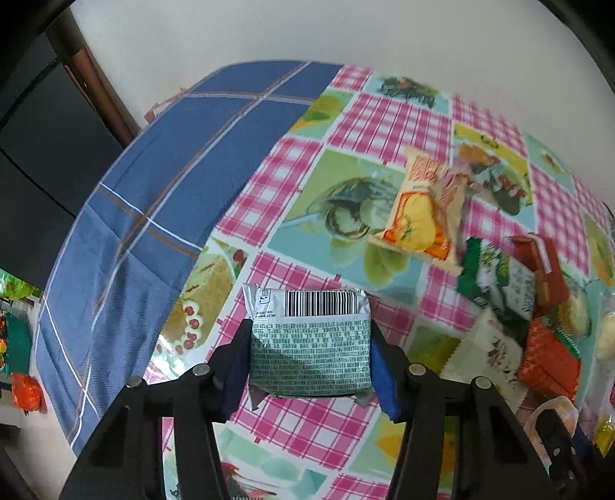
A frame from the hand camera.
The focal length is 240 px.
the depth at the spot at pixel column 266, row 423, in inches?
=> 5.2 inches, roughly.
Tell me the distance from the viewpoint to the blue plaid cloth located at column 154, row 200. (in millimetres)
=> Depth: 217 millimetres.
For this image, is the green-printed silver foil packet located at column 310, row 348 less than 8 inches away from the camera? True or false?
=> True.
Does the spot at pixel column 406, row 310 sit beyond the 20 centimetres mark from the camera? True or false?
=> False.
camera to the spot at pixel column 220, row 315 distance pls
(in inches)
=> Approximately 6.5 inches.
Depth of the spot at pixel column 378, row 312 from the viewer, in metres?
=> Close to 0.154 metres.
